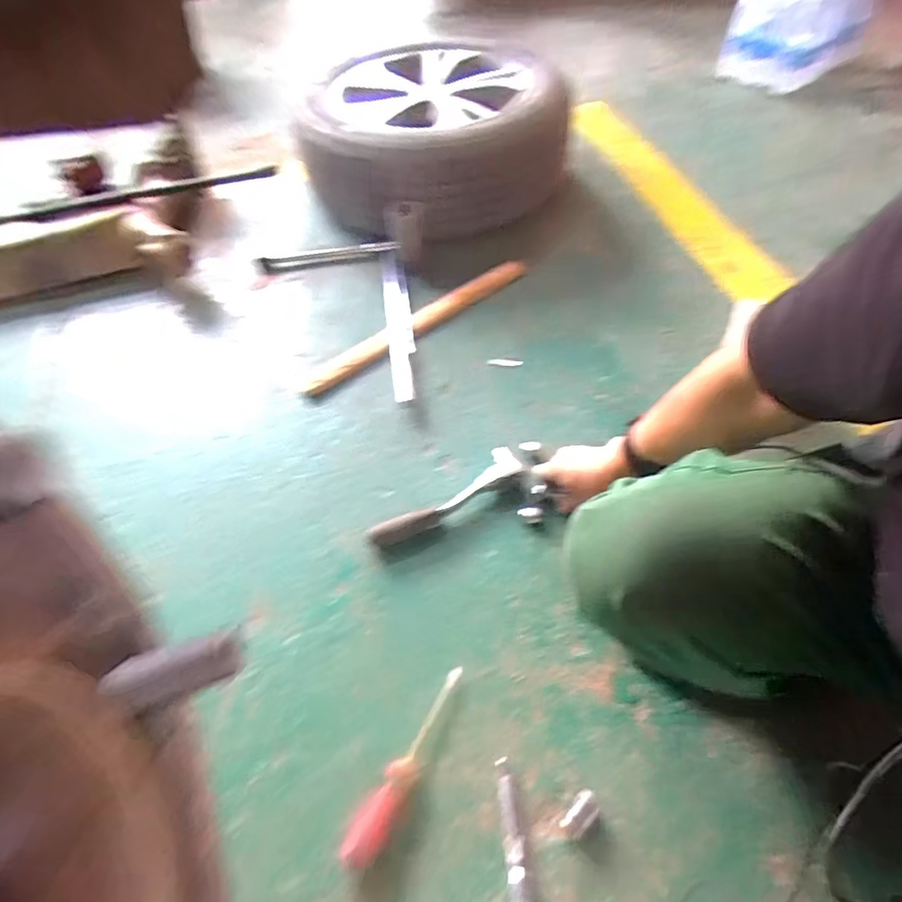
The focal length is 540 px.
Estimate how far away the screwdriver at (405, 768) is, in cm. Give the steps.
Edges: (453, 669), (352, 871)
Actual size across the view ≈ 24.9 cm
Apparent size = √((453 - 352)² + (871 - 669)²) = 226 px
Depth = focal length · actual size / apparent size = 540 · 24.9 / 226 = 59.5 cm
